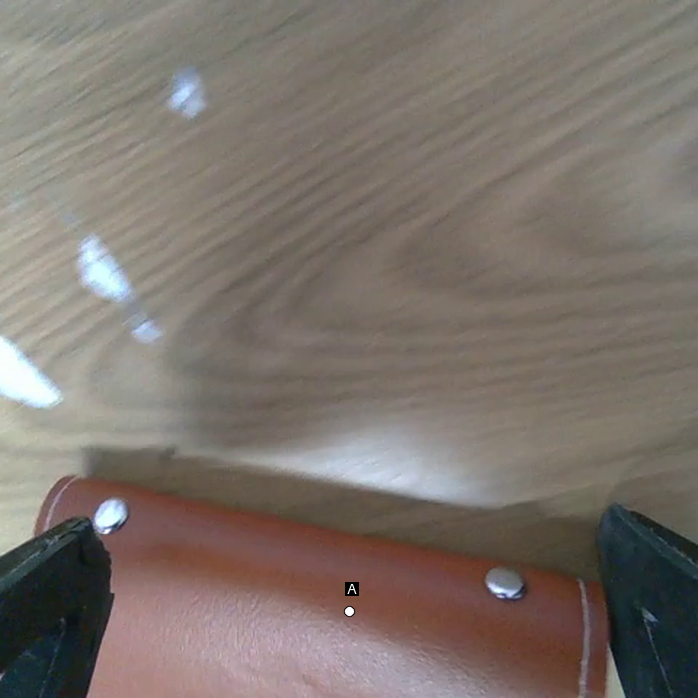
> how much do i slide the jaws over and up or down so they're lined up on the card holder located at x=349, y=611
Left: 0.1 cm; down: 1.0 cm.
